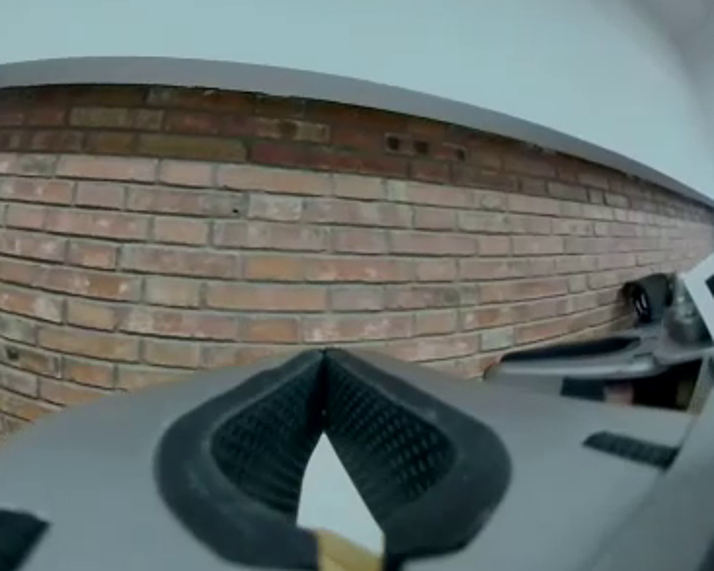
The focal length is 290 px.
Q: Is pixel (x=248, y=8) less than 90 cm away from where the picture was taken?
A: yep
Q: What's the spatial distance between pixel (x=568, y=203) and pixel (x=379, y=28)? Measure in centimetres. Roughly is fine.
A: ~76 cm
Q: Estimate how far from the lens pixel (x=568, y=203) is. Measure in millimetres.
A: ~806 mm
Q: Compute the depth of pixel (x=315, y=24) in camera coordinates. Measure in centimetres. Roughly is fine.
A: ~40 cm
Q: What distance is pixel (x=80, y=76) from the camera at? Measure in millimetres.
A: ~319 mm
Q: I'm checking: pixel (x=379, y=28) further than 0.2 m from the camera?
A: yep
